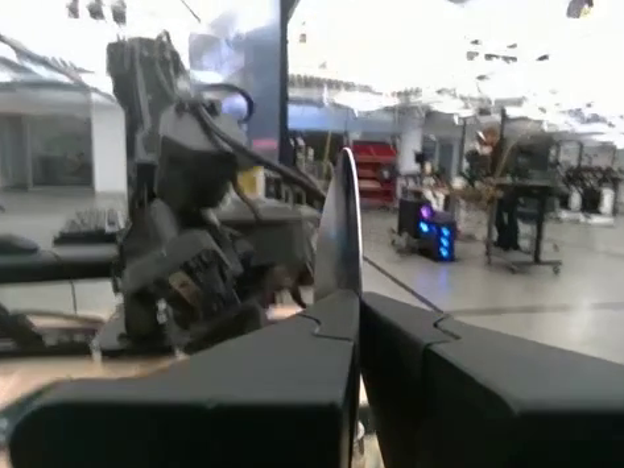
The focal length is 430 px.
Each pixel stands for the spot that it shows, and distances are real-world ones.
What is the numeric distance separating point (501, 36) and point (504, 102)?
2.471ft

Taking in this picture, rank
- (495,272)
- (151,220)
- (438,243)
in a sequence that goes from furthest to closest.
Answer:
1. (438,243)
2. (495,272)
3. (151,220)

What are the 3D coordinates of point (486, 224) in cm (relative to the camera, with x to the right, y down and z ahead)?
(207.2, -10.9, 505.2)

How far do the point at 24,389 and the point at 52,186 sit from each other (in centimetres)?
484.2

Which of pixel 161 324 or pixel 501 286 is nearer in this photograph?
pixel 161 324

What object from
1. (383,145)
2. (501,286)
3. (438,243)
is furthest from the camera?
(383,145)

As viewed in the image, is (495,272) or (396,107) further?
(396,107)

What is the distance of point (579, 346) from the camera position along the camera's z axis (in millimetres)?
2655

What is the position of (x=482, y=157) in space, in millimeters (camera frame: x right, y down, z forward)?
(1892, -850, 4723)

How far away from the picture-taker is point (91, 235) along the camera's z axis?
97.8 cm

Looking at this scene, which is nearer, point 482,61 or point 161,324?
point 161,324

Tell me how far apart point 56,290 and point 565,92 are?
5846 millimetres

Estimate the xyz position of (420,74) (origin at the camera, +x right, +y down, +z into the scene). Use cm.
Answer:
(131.2, -193.5, 516.1)

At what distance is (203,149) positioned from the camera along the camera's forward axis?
0.284m

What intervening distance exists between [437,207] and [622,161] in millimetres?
2457

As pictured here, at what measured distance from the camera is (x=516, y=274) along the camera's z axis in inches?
166.62

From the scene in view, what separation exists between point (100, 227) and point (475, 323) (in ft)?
8.710

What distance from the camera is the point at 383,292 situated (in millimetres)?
3578

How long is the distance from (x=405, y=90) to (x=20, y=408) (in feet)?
17.536

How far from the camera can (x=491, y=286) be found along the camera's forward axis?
3.825 m

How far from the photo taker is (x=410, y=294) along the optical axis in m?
3.540

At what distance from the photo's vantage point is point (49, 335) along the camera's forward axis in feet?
1.947

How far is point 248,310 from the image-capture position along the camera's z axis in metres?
0.278
